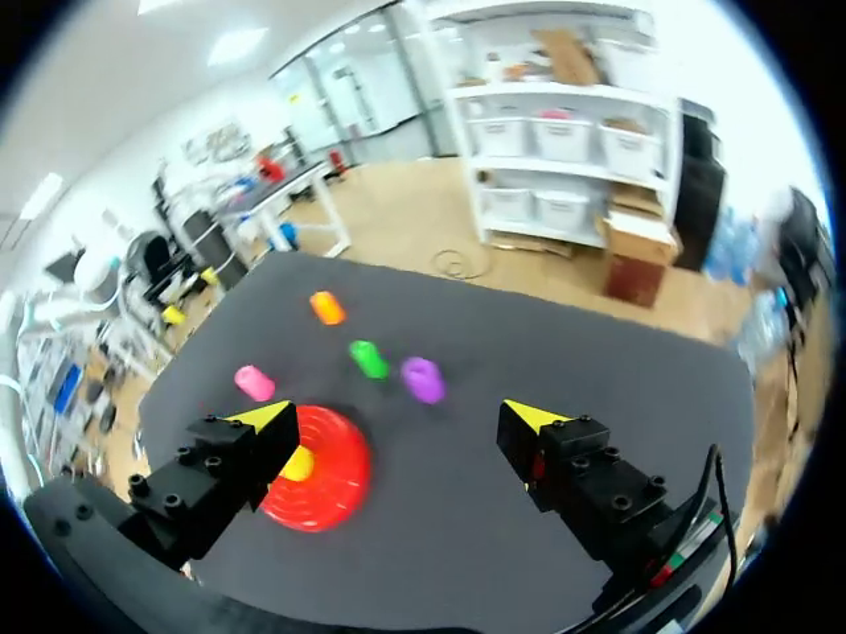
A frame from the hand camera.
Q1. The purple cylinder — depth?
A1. 31.3 centimeters or so.

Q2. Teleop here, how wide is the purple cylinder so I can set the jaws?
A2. Just about 4.4 centimeters.

